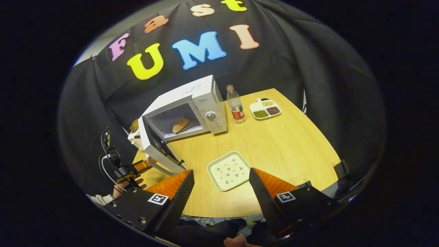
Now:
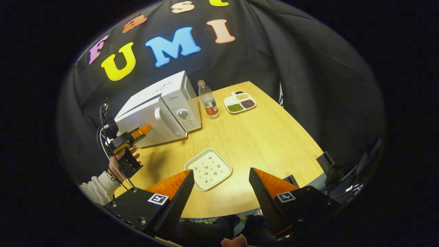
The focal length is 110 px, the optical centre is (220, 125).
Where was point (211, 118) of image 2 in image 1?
[237, 122]
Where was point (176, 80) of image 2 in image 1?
[205, 83]
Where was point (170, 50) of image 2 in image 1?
[197, 54]
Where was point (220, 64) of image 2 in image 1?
[246, 70]
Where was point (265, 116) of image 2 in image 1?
[289, 123]
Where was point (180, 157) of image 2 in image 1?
[204, 157]
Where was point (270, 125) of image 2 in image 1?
[294, 132]
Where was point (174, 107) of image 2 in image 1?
[203, 109]
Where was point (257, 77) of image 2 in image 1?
[282, 84]
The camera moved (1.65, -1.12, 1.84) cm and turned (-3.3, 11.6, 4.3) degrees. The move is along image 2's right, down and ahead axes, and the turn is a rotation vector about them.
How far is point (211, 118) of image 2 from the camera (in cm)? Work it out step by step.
Match in image 1: (237, 122)
Lens distortion: small
With the camera's turn undone = (237, 122) rotated by (3.3, -11.6, -4.3) degrees = (214, 115)
Parallax in x = 214 - 211 = 3 px, too small to triangulate
Estimated depth: about 54.2 cm
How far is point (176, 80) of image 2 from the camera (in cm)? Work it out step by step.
Match in image 1: (205, 83)
Lens distortion: too large to triangulate
Estimated depth: about 41.5 cm
